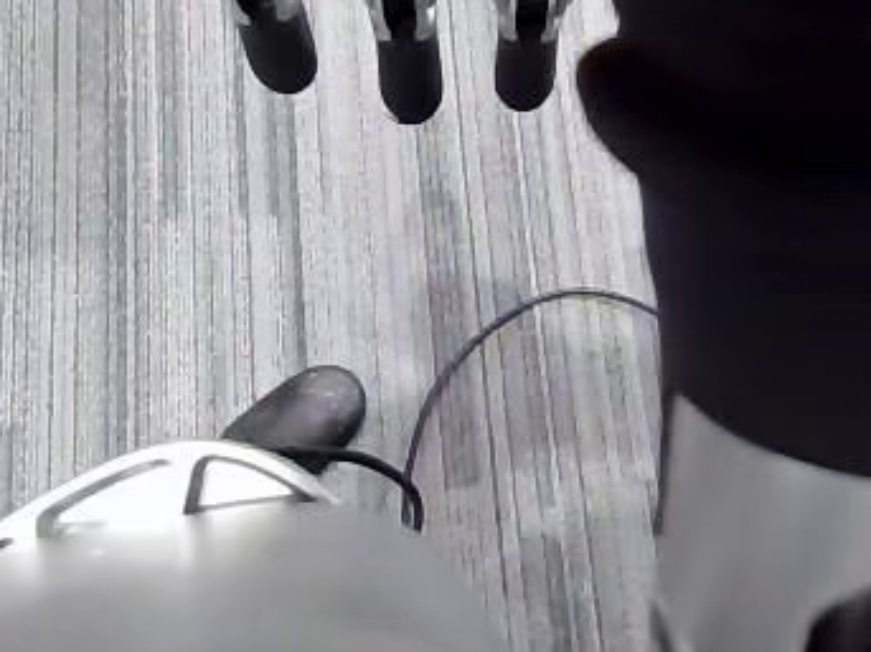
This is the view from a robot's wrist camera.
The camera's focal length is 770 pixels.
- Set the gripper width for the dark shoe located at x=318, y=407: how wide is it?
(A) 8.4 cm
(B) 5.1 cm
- B
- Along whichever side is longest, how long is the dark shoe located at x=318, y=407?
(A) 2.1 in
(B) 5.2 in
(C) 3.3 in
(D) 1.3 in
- C
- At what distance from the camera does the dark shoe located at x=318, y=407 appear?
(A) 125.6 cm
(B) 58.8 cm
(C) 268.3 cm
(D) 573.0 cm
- B
